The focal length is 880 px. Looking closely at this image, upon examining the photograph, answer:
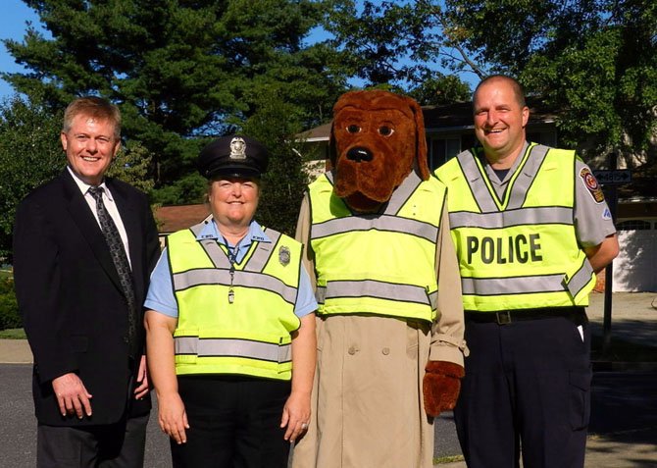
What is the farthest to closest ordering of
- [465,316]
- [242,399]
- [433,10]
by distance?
[433,10] > [465,316] > [242,399]

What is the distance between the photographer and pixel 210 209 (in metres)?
3.76

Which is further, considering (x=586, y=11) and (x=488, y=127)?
(x=586, y=11)

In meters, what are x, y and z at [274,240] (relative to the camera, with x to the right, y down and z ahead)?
(-0.23, 0.03, 3.73)

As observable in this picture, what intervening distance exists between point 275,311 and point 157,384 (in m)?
0.55

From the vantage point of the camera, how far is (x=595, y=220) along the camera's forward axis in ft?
13.2

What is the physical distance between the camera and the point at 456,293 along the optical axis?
12.8 ft

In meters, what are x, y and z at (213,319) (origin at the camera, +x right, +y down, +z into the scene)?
(-0.46, 0.34, 3.53)

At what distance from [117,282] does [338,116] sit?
1234 mm

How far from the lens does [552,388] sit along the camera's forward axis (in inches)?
156

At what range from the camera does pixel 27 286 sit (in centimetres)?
355

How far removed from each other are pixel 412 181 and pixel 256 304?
3.12ft

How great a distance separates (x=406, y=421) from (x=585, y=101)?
17246 millimetres

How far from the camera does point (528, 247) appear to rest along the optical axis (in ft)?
13.3

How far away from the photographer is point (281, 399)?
3605mm

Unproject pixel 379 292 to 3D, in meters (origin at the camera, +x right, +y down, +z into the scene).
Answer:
(0.22, 0.25, 3.81)

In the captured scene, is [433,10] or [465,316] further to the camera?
[433,10]

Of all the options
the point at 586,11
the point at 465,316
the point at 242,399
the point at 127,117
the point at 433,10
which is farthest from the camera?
the point at 127,117

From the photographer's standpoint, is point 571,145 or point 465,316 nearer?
point 465,316

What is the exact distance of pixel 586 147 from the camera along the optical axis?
27.2m

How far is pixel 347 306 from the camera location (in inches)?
151

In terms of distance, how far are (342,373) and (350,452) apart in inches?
13.4

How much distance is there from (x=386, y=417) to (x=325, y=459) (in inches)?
12.6
